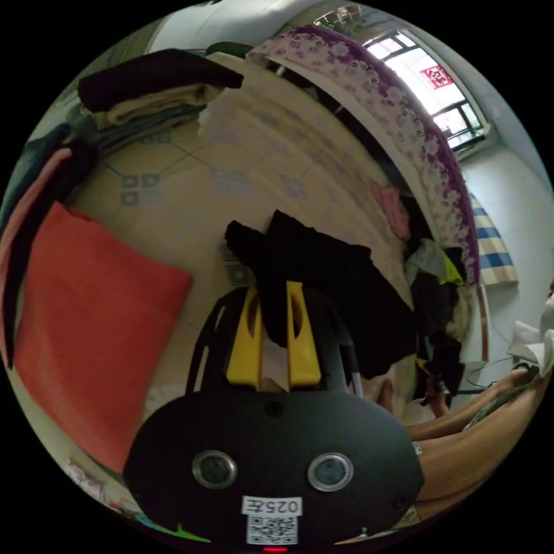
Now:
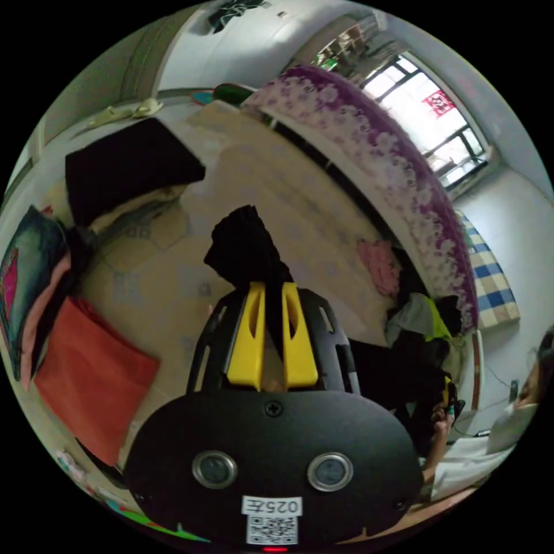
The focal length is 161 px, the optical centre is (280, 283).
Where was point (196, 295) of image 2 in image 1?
[231, 195]
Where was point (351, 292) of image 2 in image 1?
[373, 226]
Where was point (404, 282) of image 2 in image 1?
[413, 228]
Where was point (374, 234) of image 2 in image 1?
[384, 179]
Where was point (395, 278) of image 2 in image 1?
[406, 224]
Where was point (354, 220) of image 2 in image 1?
[365, 163]
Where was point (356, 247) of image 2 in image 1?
[370, 188]
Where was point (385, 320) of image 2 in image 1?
[403, 260]
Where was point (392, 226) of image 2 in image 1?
[403, 171]
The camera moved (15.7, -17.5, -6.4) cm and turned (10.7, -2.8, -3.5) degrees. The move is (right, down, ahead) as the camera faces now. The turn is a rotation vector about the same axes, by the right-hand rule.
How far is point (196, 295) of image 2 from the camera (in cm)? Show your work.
In image 1: (231, 195)
Lens distortion: too large to triangulate
Estimated depth ≈ 42.5 cm
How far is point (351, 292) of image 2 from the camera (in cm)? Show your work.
In image 1: (373, 226)
Lens distortion: too large to triangulate
Estimated depth ≈ 79.8 cm
